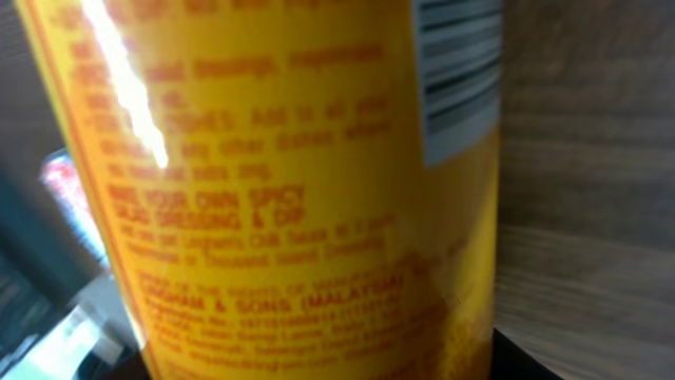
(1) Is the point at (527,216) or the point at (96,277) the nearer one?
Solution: the point at (527,216)
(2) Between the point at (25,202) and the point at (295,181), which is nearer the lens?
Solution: the point at (295,181)
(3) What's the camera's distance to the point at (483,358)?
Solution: 6.2 cm
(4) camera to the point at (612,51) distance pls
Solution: 5.2 cm
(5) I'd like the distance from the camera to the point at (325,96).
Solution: 3.6 cm
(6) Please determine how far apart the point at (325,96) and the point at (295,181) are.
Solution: 1.0 cm
